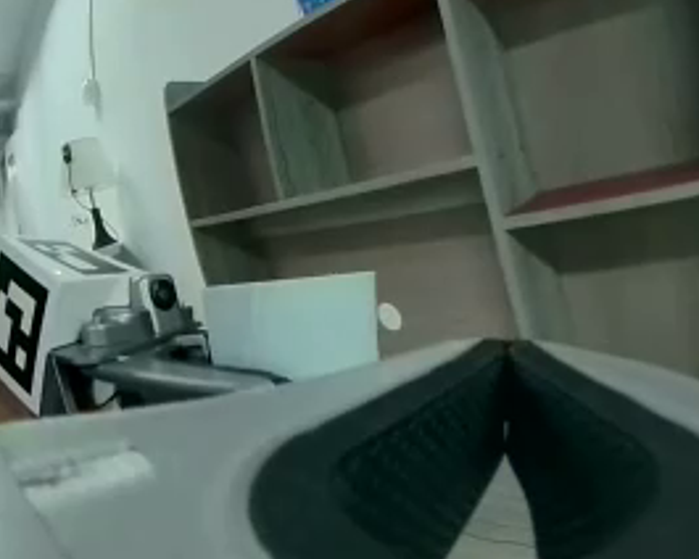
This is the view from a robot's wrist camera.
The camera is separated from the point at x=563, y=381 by 3.4 inches.
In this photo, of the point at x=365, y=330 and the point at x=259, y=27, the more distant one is the point at x=259, y=27.
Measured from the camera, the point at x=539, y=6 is 13.4 inches away.
